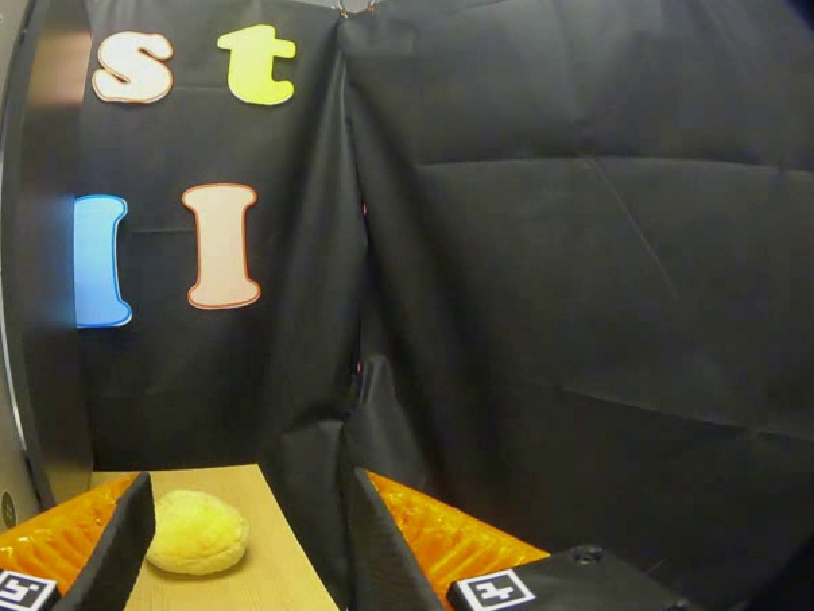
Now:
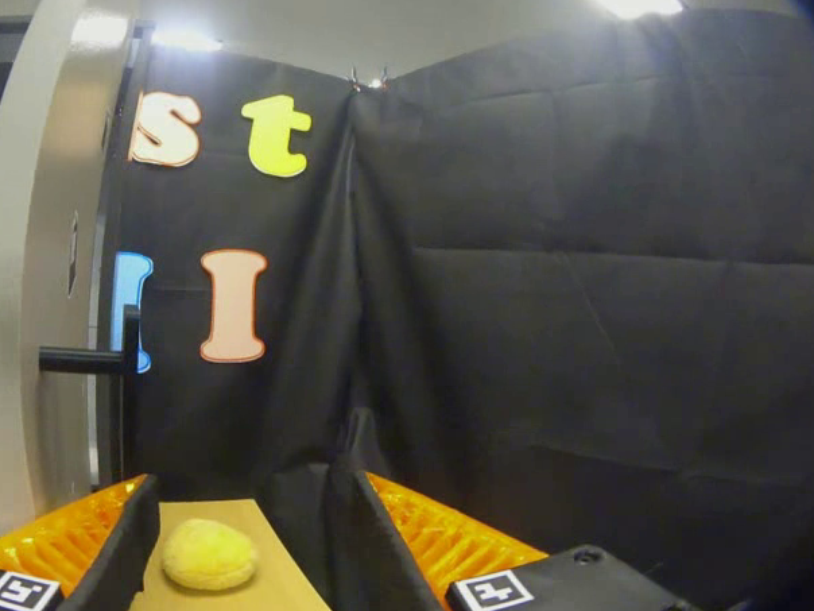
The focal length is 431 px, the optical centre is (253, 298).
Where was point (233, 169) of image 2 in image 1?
[212, 101]
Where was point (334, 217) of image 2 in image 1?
[330, 144]
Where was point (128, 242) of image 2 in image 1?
[97, 183]
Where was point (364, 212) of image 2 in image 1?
[361, 137]
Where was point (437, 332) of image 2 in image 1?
[451, 261]
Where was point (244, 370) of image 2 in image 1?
[239, 316]
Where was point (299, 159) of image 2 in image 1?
[285, 86]
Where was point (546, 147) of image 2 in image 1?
[554, 46]
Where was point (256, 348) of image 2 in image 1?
[251, 291]
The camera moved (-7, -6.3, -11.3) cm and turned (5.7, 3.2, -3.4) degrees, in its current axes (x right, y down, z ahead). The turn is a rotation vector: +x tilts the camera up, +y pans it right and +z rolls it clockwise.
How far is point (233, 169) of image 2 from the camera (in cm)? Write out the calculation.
Same point in image 1: (212, 101)
Lens distortion: too large to triangulate
Depth: about 106.9 cm
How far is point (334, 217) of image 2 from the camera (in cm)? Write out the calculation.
Same point in image 1: (330, 144)
Lens distortion: too large to triangulate
Depth: about 113.2 cm
